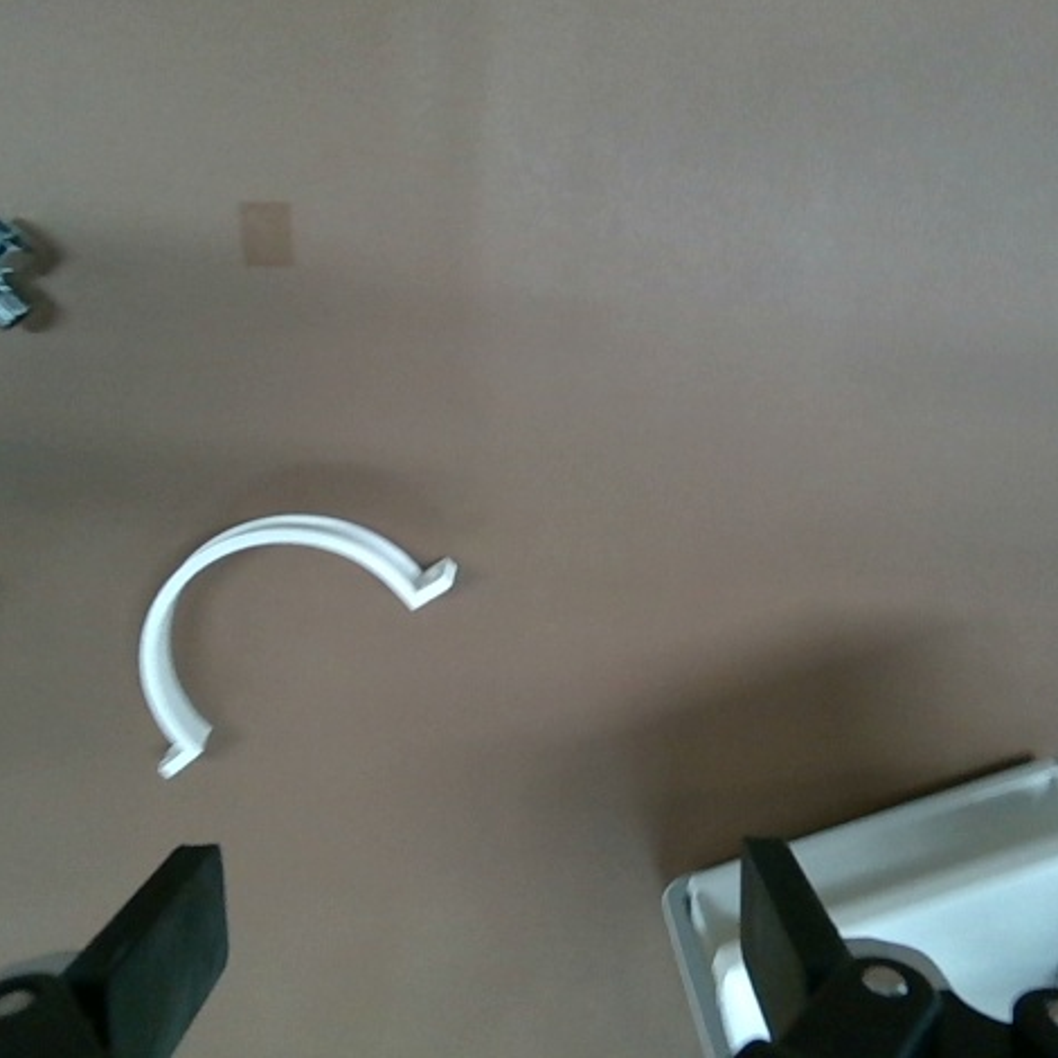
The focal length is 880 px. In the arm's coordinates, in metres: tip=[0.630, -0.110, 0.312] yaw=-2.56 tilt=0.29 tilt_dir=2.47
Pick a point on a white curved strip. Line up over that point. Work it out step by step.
White curved strip: pixel (417, 584)
Spot straight below the gripper: (465, 436)
Offset right in the image ≈ -0.029 m
Offset up in the image ≈ -0.075 m
Image right, in the arm's axes = (cos(yaw), sin(yaw)) = (cos(-2.56), sin(-2.56)) = (-0.836, -0.549)
Image up, in the arm's axes = (-sin(yaw), cos(yaw)) = (0.549, -0.836)
Move = offset right · image right + offset up · image up = -0.029 · (-0.836, -0.549) + (-0.075) · (0.549, -0.836) = (-0.017, 0.079) m
New position = tip + move = (0.630, -0.110) + (-0.017, 0.079) = (0.613, -0.031) m
Distance to move = √((-0.017)² + 0.079²) = 0.081 m
Already lined up (within 0.02 m)? 0.081 ≥ 0.02, so no
